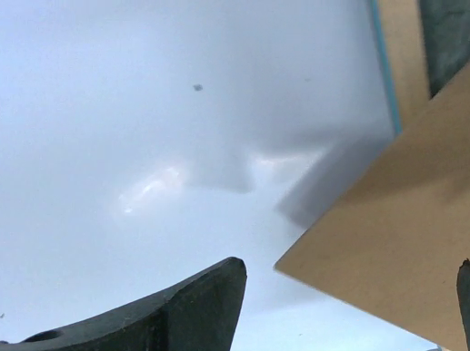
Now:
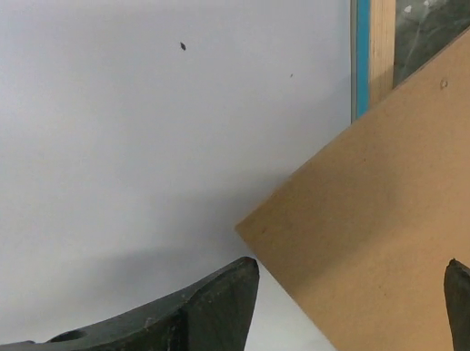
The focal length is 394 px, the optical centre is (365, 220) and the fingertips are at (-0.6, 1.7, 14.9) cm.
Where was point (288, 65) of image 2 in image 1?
[303, 69]
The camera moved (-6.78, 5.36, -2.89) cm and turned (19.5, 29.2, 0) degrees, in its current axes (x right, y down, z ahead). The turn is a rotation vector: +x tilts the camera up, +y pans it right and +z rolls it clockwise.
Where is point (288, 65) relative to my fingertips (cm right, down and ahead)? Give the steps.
Match in image 1: (303, 69)
Lens distortion: small
With the camera's turn undone = (303, 69) rotated by (-19.5, -29.2, 0) degrees = (70, 195)
Parallax in x = 70 − 288 = -218 px
Pixels from centre = 70 − 365 = -295 px
Depth = (focal length × move right − pixels from centre × move ahead) / parallax = (394 × (-6.78) − (-295) × (-2.89)) / (-218) = (-2671.32 − 852.55) / (-218) = -3523.87 / (-218) = 16.2 cm
Right of the camera = (x − centre x) × depth / focal length = (288 − 365) × 16.2 / 394 = -3.2 cm
Down from the camera = (y − centre y) × depth / focal length = (65 − 220) × 16.2 / 394 = -6.4 cm
From the fingertips = (right, down, depth) − fingertips = (-3.2, -6.4, 16.2) − (-0.6, 1.7, 14.9) = (-2.6, -8.1, 1.3) cm
Between the fingers? no
